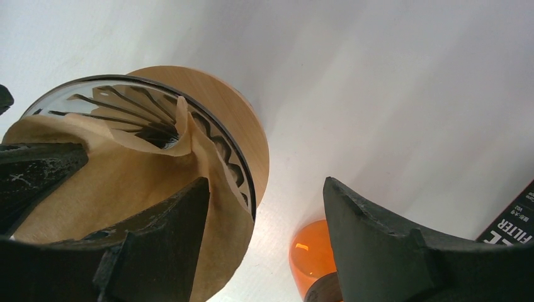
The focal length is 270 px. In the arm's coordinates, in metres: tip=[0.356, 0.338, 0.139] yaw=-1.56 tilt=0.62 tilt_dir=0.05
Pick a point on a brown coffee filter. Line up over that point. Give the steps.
Brown coffee filter: at (134, 173)
Going straight down, the gripper lands at: (267, 169)
Error right in the picture ≈ -0.070 m
Error up in the picture ≈ 0.006 m
Picture right, in the arm's axes = (cos(yaw), sin(yaw)) = (cos(-1.56), sin(-1.56)) = (0.011, -1.000)
Picture up, in the arm's axes = (-sin(yaw), cos(yaw)) = (1.000, 0.011)
Move = error right × picture right + error up × picture up = -0.070 × (0.011, -1.000) + 0.006 × (1.000, 0.011) = (0.005, 0.070) m
Target = tip + move = (0.356, 0.338) + (0.005, 0.070) = (0.361, 0.408) m
Length of the move = √(0.005² + 0.070²) = 0.070 m
Lined up before the move (within 0.02 m)? 0.070 ≥ 0.02, so no
